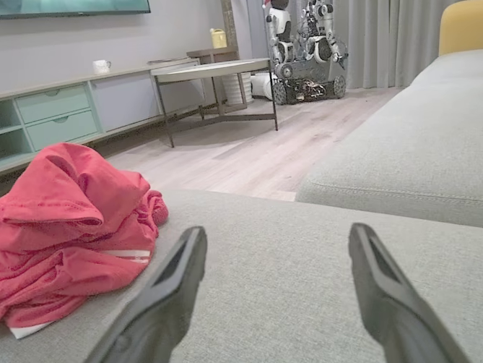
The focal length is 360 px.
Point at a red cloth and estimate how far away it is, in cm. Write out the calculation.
Pixel: (81, 209)
Endpoints: (23, 173), (85, 298)
Span in pixels = sqrt((85 - 23)^2 + (298 - 173)^2) = 140 px
Real span ≈ 11.9 cm
Depth = focal length * real span / span in pixels = 360 * 11.9 / 140 = 30.6 cm
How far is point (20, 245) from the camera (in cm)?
30.4
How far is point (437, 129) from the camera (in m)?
0.719
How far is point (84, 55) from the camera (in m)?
2.334
